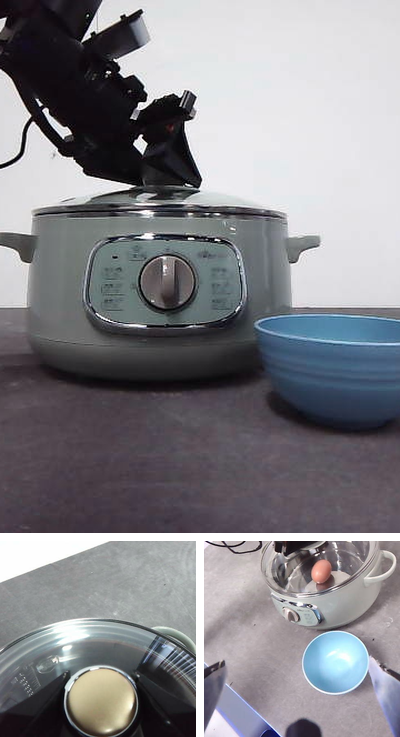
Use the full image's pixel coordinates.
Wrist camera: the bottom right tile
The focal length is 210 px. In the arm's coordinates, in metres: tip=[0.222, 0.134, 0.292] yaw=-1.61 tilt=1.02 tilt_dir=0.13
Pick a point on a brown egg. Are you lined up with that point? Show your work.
Brown egg: pixel (320, 571)
Where the gripper would land if it went straight down: (342, 735)
Error right in the picture ≈ -0.001 m
Error up in the picture ≈ 0.305 m
Picture right, in the arm's axes = (cos(yaw), sin(yaw)) = (cos(-1.61), sin(-1.61)) = (-0.039, -0.999)
Picture up, in the arm's axes = (-sin(yaw), cos(yaw)) = (0.999, -0.039)
Move = error right · picture right + error up · picture up = -0.001 · (-0.039, -0.999) + 0.305 · (0.999, -0.039) = (0.305, -0.011) m
Goal = tip + move = (0.222, 0.134) + (0.305, -0.011) = (0.527, 0.123) m
Length of the move = √(0.305² + (-0.011)²) = 0.305 m
Lined up (within 0.02 m)? 0.305 ≥ 0.02, so no
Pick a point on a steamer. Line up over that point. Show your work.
Steamer: pixel (342, 608)
Where the gripper would land if it went straight down: (342, 735)
Error right in the picture ≈ 0.033 m
Error up in the picture ≈ 0.199 m
Picture right, in the arm's axes = (cos(yaw), sin(yaw)) = (cos(-1.61), sin(-1.61)) = (-0.039, -0.999)
Picture up, in the arm's axes = (-sin(yaw), cos(yaw)) = (0.999, -0.039)
Move = error right · picture right + error up · picture up = 0.033 · (-0.039, -0.999) + 0.199 · (0.999, -0.039) = (0.198, -0.041) m
Goal = tip + move = (0.222, 0.134) + (0.198, -0.041) = (0.420, 0.093) m
Length of the move = √(0.198² + (-0.041)²) = 0.202 m
Lined up to begin with (within 0.02 m)? 0.202 ≥ 0.02, so no
